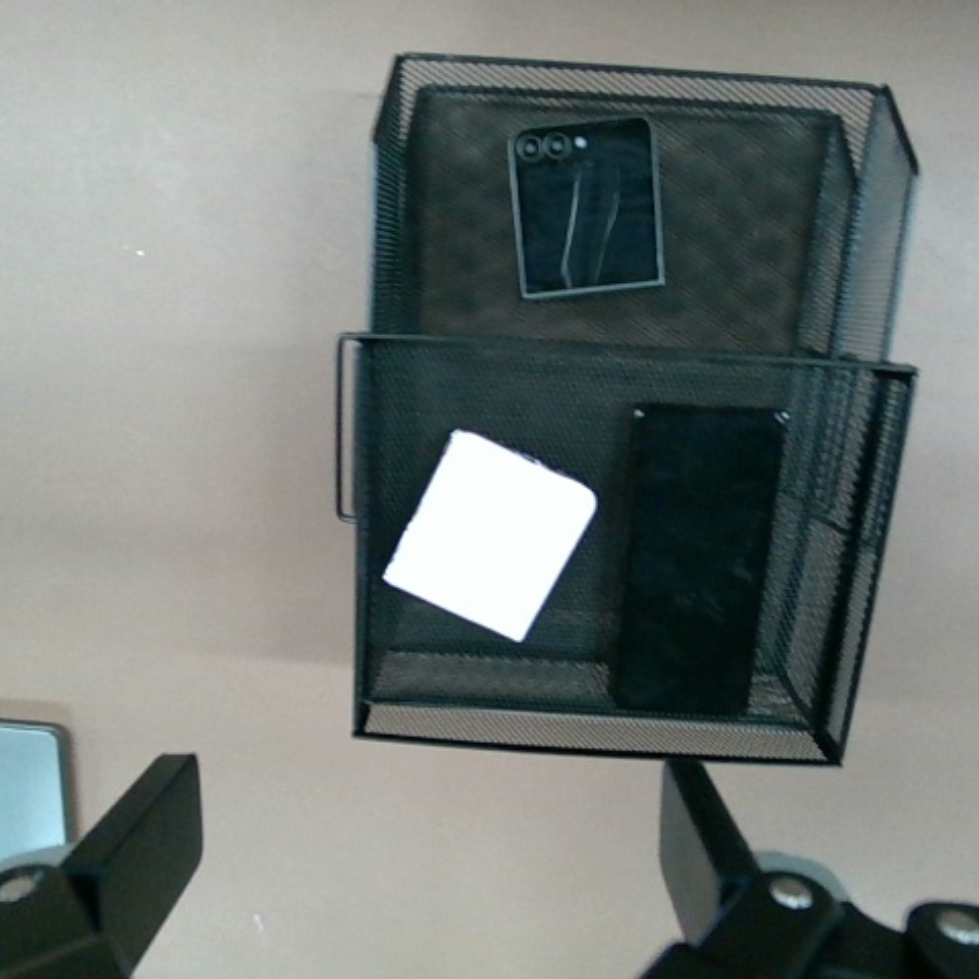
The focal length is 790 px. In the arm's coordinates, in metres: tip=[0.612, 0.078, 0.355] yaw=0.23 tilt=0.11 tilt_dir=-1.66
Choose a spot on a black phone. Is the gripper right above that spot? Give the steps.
Black phone: at (704, 464)
Spot straight below the gripper: (478, 519)
Gap right in the picture ≈ 0.105 m
Gap up in the picture ≈ 0.025 m
Picture right, in the arm's axes = (cos(yaw), sin(yaw)) = (cos(0.23), sin(0.23)) = (0.974, 0.228)
Picture up, in the arm's axes = (-sin(yaw), cos(yaw)) = (-0.228, 0.974)
Move = gap right * picture right + gap up * picture up = 0.105 * (0.974, 0.228) + 0.025 * (-0.228, 0.974) = (0.097, 0.048) m
Goal = tip + move = (0.612, 0.078) + (0.097, 0.048) = (0.709, 0.126) m
Length of the move = sqrt(0.097^2 + 0.048^2) = 0.108 m
Lined up (within 0.02 m)? 0.108 >= 0.02, so no
